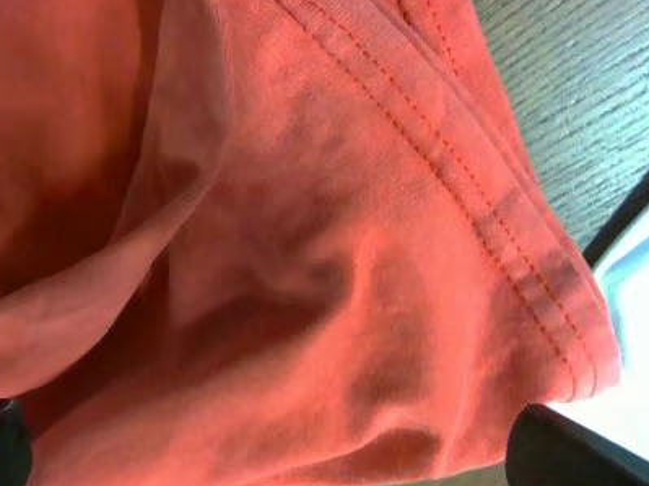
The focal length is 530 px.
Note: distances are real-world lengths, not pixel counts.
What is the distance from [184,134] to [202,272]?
0.129ft

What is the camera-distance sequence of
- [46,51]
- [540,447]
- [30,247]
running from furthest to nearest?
[30,247]
[46,51]
[540,447]

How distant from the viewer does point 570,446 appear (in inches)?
3.22

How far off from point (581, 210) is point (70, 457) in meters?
0.16

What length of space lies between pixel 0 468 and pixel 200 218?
0.08 meters

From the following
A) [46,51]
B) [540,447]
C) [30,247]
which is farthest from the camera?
[30,247]

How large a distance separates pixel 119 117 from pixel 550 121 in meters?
0.11

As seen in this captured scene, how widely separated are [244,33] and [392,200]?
0.177 ft

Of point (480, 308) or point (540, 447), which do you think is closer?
point (540, 447)

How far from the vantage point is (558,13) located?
0.426 feet

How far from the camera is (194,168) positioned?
13.3 centimetres

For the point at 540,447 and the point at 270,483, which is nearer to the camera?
the point at 540,447

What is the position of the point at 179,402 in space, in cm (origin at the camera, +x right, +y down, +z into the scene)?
(-4.1, 4.5, 14.6)

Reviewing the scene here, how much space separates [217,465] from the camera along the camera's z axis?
15.4 centimetres

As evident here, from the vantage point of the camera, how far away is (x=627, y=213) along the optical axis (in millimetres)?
151

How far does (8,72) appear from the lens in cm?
13.1

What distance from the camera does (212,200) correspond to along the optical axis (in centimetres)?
13.9

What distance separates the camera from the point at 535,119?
14.0cm

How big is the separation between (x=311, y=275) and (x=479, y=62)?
6.7cm

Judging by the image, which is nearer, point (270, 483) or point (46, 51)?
point (46, 51)

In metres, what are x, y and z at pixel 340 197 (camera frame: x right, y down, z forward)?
(0.004, -0.012, 0.135)

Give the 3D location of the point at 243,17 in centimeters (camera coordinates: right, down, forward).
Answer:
(-1.9, -5.2, 11.8)

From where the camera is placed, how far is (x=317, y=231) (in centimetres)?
13.7
